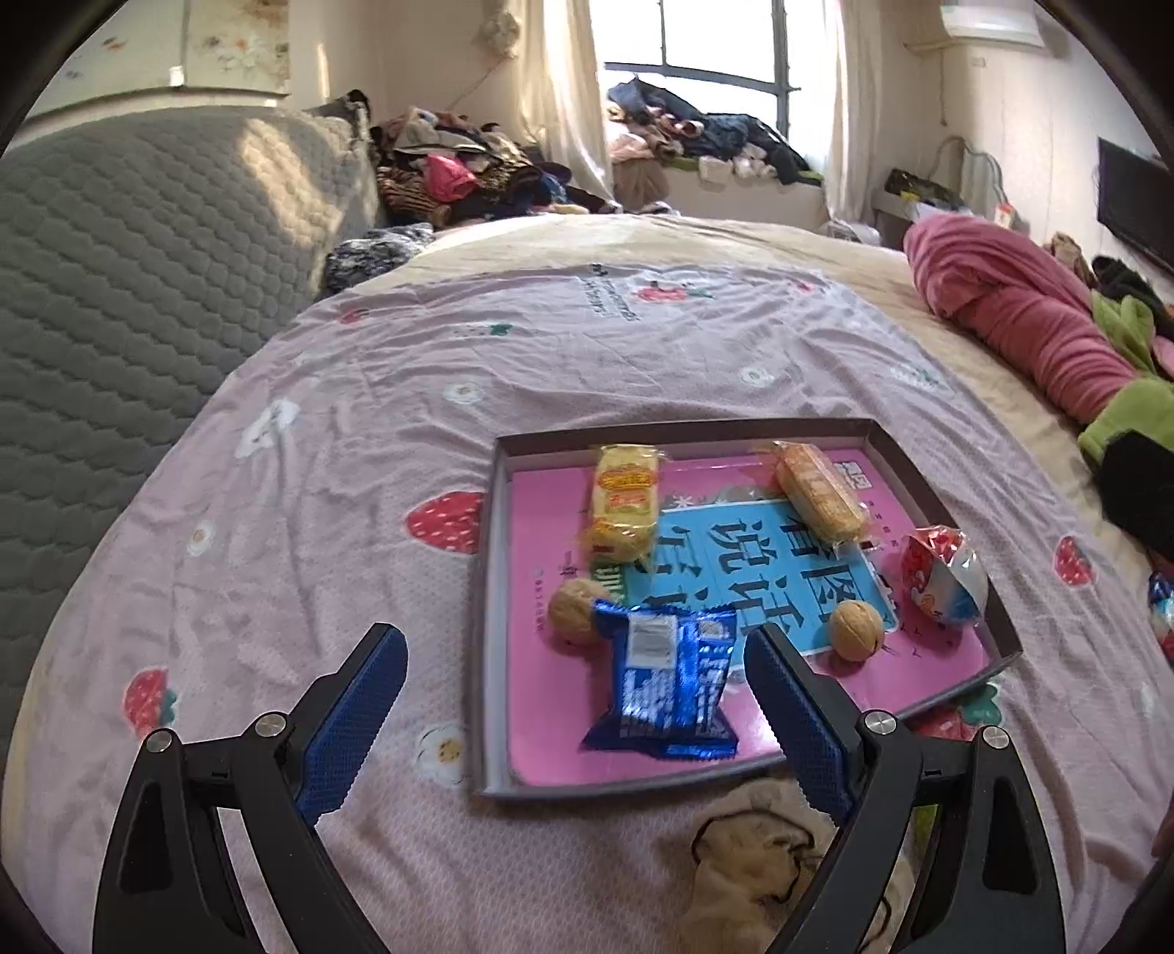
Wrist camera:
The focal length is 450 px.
Please give distance of the blue wrapper at (668, 679) from the beige scrunchie at (756, 845). Give it in centimeters.
Answer:
8.3 cm.
Estimate the yellow snack pack at (624, 500)'s real width, not how big it looks in the image. Give it in centimeters.
Answer:
4.1 cm.
The orange biscuit pack at (818, 489) is how far from the camera (centimeters)?
Answer:
26.3 cm.
For this photo, is the blue wrapper at (668, 679) or the shallow grey tray at (493, 588) closer to the camera?
Answer:
The blue wrapper.
Let me know the depth of the yellow snack pack at (624, 500). Give it in centimeters.
Answer:
26.6 cm.
